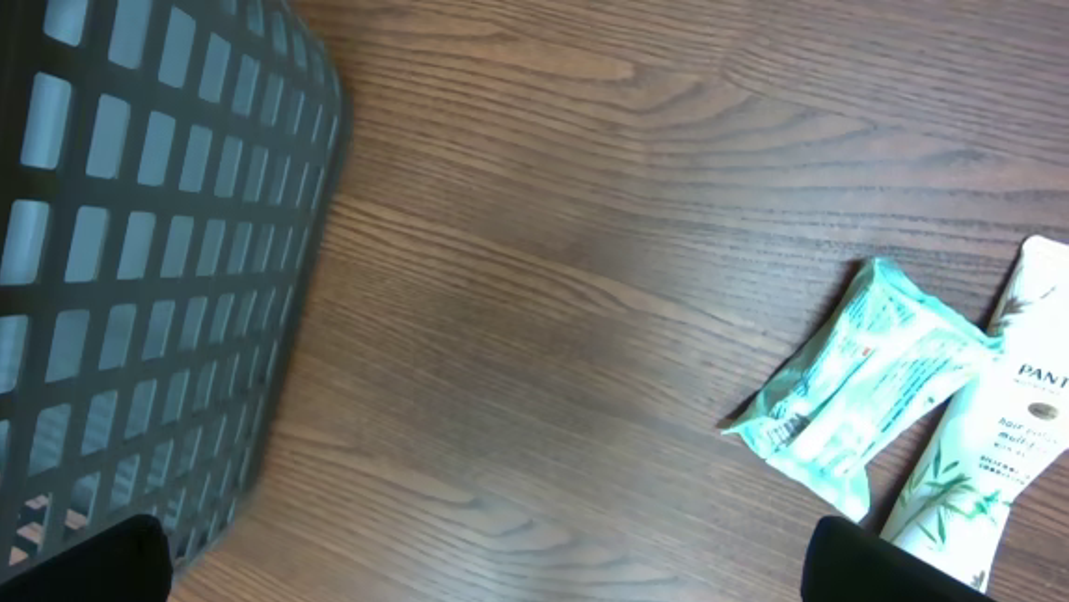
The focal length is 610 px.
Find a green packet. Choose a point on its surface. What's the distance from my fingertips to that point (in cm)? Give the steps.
Where the fingertips would meet: pixel (469, 552), depth: about 9.5 cm
Green packet: pixel (896, 351), depth: about 31.0 cm
Ahead = object depth - fingertip depth = 31.0 - 9.5 = 21.5 cm
Right of the fingertips: about 21.9 cm
Down from the fingertips: about -2.7 cm
Distance = sqrt(ahead^2 + right^2 + down^2) = sqrt(21.5^2 + 21.9^2 + (-2.7)^2) = 30.8 cm
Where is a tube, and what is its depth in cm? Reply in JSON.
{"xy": [1001, 438], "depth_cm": 31.3}
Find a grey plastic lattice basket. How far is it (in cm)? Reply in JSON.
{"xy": [140, 129], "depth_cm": 20.5}
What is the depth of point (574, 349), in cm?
37.8
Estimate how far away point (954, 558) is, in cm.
30.9
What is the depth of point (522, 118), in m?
0.371
